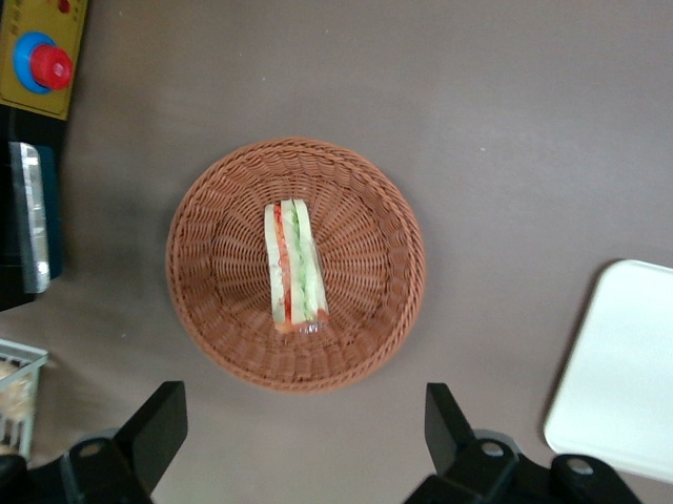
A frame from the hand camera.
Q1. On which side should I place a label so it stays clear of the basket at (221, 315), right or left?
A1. right

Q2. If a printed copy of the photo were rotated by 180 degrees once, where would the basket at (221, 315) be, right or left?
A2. right

